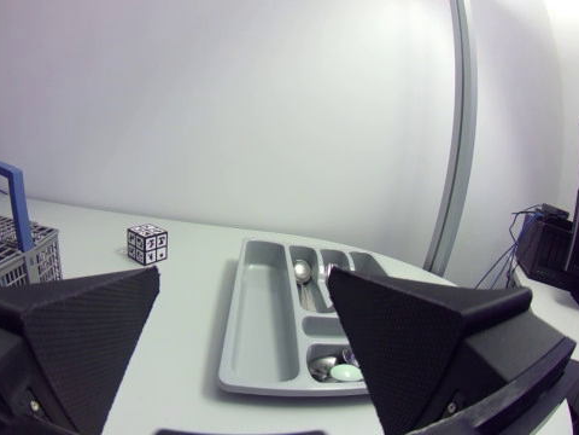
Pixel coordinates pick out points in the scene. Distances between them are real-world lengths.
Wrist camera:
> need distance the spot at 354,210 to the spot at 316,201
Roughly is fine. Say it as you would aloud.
thirteen centimetres
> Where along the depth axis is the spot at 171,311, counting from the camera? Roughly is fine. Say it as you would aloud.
thirty-six centimetres
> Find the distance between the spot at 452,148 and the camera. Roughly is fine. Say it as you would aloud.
sixty-two centimetres
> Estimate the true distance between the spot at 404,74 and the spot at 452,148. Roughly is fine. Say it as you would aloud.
thirty-two centimetres
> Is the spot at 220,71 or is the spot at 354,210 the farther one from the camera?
the spot at 354,210
